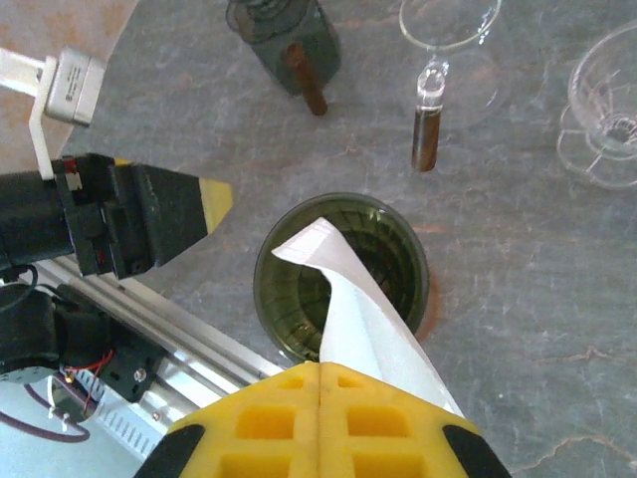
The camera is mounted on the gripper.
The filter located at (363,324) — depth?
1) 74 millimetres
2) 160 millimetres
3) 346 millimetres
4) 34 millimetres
2
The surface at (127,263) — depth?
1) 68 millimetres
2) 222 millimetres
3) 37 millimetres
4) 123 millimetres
2
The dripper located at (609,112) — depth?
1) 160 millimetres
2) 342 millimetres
2
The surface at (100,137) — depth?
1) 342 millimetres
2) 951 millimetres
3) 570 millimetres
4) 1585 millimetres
3
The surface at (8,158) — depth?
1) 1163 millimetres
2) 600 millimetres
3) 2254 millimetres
2
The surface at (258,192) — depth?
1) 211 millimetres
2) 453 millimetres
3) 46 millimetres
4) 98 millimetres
2
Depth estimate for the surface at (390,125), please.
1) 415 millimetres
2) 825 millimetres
1
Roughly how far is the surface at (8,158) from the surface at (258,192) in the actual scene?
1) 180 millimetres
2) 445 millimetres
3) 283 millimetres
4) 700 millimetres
2
